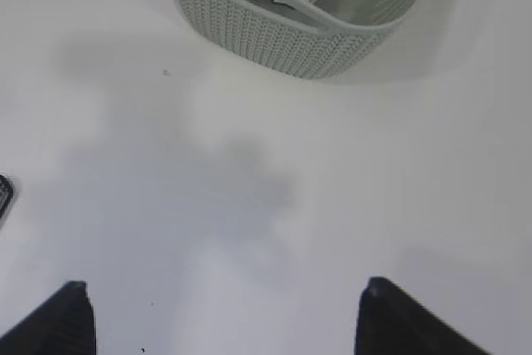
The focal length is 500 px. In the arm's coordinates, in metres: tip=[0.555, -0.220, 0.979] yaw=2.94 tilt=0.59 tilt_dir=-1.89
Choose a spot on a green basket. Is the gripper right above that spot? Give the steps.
Green basket: pixel (298, 38)
Spot straight below the gripper: (195, 280)
Error right in the image ≈ 0.056 m
Error up in the image ≈ 0.134 m
Image right, in the arm's axes = (cos(yaw), sin(yaw)) = (cos(2.94), sin(2.94)) = (-0.980, 0.200)
Image up, in the arm's axes = (-sin(yaw), cos(yaw)) = (-0.200, -0.980)
Move = error right × image right + error up × image up = 0.056 × (-0.980, 0.200) + 0.134 × (-0.200, -0.980) = (-0.082, -0.120) m
Goal = tip + move = (0.555, -0.220) + (-0.082, -0.120) = (0.473, -0.340) m
Length of the move = √((-0.082)² + (-0.120)²) = 0.145 m
Lined up (within 0.02 m)? 0.145 ≥ 0.02, so no
